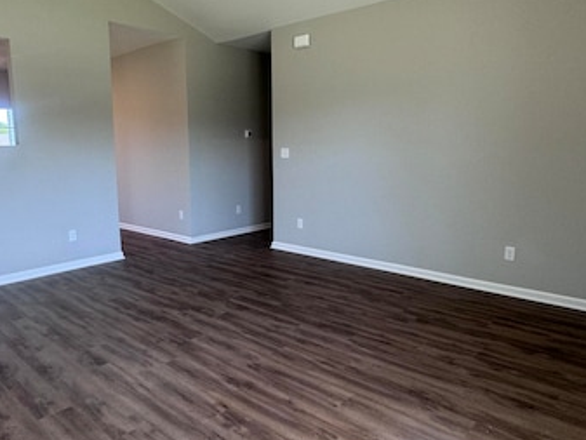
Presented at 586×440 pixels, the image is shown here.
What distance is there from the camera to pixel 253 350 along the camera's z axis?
113 inches

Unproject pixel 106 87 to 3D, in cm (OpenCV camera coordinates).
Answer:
(-205, -144, 466)

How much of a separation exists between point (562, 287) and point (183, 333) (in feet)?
9.68

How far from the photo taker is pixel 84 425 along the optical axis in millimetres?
2055

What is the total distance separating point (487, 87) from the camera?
3.82 m

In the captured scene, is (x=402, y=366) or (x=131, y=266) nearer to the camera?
(x=402, y=366)

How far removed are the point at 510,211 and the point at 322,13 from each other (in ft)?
8.92

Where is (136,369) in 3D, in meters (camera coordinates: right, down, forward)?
(-0.95, 0.89, 2.59)

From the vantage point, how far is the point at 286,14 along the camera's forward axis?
481cm

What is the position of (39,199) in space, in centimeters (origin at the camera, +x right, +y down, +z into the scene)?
(-258, -21, 428)

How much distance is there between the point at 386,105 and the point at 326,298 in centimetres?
199

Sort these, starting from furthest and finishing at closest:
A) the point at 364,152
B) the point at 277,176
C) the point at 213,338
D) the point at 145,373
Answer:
the point at 277,176 > the point at 364,152 > the point at 213,338 > the point at 145,373

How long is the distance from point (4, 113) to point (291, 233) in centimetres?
336

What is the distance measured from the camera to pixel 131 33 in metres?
5.17

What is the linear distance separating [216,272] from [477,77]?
3.02 metres

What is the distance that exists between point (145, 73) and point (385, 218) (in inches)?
151

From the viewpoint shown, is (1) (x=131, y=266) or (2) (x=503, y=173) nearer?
(2) (x=503, y=173)

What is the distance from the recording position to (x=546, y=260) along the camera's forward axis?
3.71 metres

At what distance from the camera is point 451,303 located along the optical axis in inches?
148

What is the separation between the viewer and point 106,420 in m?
2.10

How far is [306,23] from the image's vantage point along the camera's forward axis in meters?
4.86

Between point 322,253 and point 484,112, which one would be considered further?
point 322,253

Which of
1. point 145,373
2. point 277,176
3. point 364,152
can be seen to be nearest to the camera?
point 145,373
